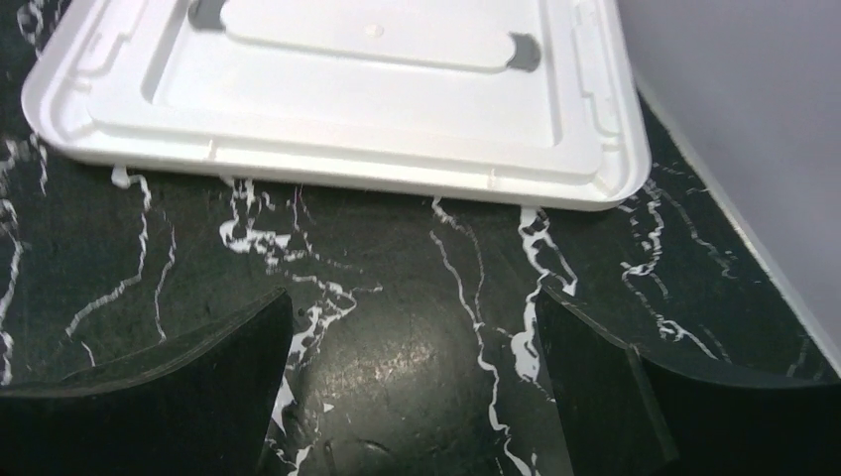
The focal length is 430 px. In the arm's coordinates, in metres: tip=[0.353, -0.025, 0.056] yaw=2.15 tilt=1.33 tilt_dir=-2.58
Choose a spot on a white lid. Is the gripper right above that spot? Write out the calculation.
White lid: at (347, 109)
Spot straight below the gripper: (392, 324)
Offset right in the image ≈ -0.026 m
Offset up in the image ≈ 0.112 m
Image right, in the arm's axes = (cos(yaw), sin(yaw)) = (cos(2.15), sin(2.15)) = (-0.547, 0.837)
Image up, in the arm's axes = (-sin(yaw), cos(yaw)) = (-0.837, -0.547)
Move = offset right * image right + offset up * image up = -0.026 * (-0.547, 0.837) + 0.112 * (-0.837, -0.547) = (-0.080, -0.083) m
Goal = tip + move = (0.353, -0.025) + (-0.080, -0.083) = (0.273, -0.108) m
Distance to move = sqrt((-0.080)^2 + (-0.083)^2) = 0.115 m
Lined up (within 0.02 m)? 0.115 >= 0.02, so no
